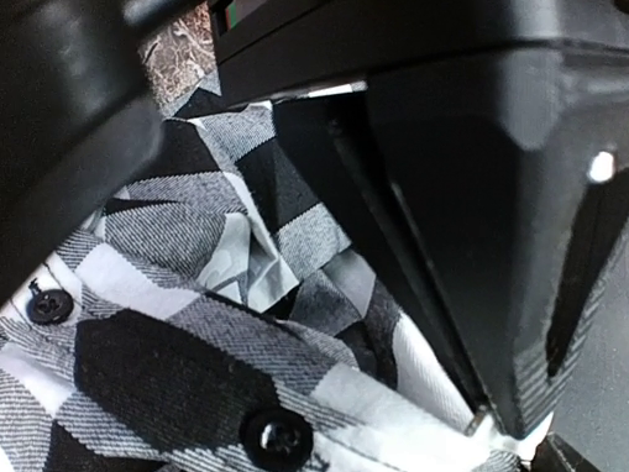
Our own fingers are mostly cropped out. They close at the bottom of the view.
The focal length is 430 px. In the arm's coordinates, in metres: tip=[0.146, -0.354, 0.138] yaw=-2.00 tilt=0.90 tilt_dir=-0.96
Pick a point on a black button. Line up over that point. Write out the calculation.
Black button: pixel (276, 438)
Spot straight below the gripper: (386, 464)
Gap right in the image: about -0.033 m
Gap up in the image: about 0.010 m
Image right, in the arm's axes = (cos(yaw), sin(yaw)) = (cos(-2.00), sin(-2.00)) = (-0.416, -0.909)
Image up, in the arm's axes = (-sin(yaw), cos(yaw)) = (0.909, -0.416)
Move = gap right * image right + gap up * image up = -0.033 * (-0.416, -0.909) + 0.010 * (0.909, -0.416) = (0.023, 0.026) m
Goal = tip + move = (0.146, -0.354) + (0.023, 0.026) = (0.169, -0.328) m
Length of the move = sqrt(0.023^2 + 0.026^2) = 0.035 m
Lined up before moving (within 0.02 m)? 0.035 >= 0.02, so no
